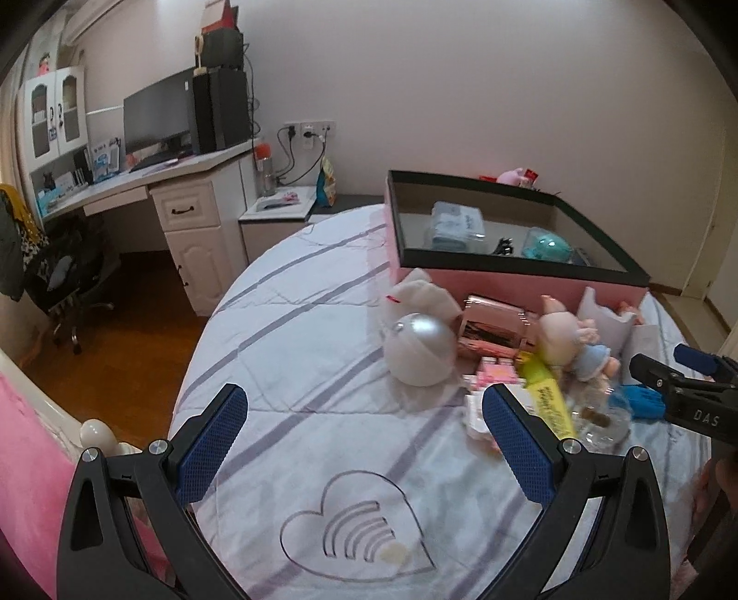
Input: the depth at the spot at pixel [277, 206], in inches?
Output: About 44.0 in from the camera.
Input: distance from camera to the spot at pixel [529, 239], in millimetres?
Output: 284 mm or so.
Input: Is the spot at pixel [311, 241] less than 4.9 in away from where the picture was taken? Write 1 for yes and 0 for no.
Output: 0
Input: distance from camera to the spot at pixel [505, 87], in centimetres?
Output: Close to 94.5 cm.
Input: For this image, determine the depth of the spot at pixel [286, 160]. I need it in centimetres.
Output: Approximately 125.0 cm.
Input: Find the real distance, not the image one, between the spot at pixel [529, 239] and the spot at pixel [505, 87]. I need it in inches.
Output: roughly 50.4 in
